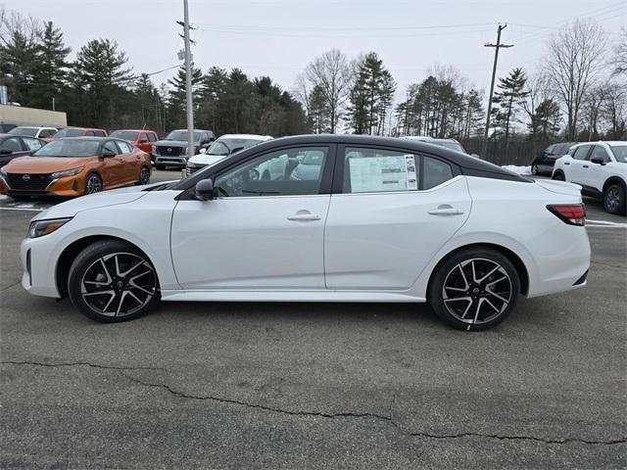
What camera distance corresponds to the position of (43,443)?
237 cm

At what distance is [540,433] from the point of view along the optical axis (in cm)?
250

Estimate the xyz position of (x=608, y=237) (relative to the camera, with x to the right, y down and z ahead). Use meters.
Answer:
(5.18, 0.04, 8.08)

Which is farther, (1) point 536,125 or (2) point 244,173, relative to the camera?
(1) point 536,125

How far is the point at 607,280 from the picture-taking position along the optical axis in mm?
5379

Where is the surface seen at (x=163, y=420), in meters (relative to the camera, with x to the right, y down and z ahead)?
(-0.84, 1.04, 2.58)

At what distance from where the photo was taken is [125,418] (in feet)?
8.51

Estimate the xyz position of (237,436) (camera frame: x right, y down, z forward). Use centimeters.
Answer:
(-40, 107, 245)

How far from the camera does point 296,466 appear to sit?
222 cm

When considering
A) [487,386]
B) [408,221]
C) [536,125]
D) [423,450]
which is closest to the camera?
[423,450]

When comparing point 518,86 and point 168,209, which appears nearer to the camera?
point 168,209

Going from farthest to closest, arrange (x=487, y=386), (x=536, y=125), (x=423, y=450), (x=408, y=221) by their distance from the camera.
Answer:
(x=536, y=125), (x=408, y=221), (x=487, y=386), (x=423, y=450)

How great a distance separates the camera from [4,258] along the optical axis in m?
5.93

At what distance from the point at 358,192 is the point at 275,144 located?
0.80m

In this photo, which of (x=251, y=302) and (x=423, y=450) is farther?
(x=251, y=302)

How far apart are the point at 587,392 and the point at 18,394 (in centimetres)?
354

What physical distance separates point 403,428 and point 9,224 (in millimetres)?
8358

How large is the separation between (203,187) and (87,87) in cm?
6116

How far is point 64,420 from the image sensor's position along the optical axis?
2.57m

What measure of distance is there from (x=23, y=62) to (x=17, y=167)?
53.2 metres

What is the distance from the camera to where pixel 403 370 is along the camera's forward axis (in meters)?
3.15

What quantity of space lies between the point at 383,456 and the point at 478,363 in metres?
1.28

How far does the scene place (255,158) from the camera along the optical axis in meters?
3.80
